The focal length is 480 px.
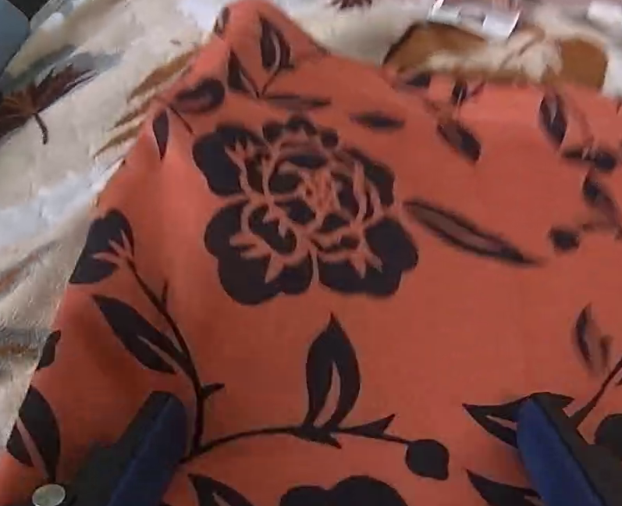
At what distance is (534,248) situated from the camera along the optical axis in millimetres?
148

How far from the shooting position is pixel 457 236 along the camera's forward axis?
154 mm

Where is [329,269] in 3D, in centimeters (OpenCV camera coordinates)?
(0.6, 0.5, 14.5)

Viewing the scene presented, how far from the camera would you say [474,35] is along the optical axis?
28.3 centimetres

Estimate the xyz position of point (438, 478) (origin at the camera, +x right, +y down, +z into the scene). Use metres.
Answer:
(0.031, 0.055, 0.106)

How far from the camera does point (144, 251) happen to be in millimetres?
135

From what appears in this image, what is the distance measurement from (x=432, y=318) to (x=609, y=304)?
0.06 meters

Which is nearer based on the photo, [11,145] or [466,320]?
[466,320]

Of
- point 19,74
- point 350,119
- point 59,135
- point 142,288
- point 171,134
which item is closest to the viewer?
point 142,288

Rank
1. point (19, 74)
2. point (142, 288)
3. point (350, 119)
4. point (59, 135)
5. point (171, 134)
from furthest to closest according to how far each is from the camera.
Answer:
point (19, 74) → point (59, 135) → point (350, 119) → point (171, 134) → point (142, 288)

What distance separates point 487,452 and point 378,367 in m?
0.04

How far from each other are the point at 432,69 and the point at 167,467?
236 millimetres

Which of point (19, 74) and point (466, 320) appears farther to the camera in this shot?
point (19, 74)

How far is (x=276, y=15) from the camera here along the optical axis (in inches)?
7.31

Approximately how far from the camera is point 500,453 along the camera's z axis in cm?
10.9

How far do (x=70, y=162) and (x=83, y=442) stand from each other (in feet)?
0.54

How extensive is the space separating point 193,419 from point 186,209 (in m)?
0.06

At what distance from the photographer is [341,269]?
14.6cm

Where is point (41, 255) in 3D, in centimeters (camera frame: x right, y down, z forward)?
(-11.7, 0.0, 18.4)

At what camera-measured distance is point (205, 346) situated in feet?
0.42

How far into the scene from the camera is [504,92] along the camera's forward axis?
20.2 cm

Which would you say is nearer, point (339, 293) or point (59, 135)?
point (339, 293)

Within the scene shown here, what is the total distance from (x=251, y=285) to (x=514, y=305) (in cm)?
8.0
